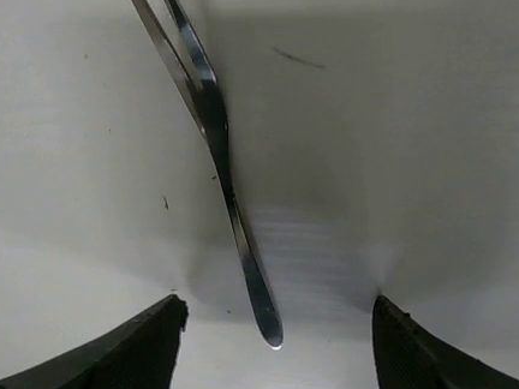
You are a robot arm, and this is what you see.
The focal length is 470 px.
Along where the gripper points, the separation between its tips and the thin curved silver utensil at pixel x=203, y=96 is 13 mm.
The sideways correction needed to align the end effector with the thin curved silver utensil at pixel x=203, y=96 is 14 mm to the left.
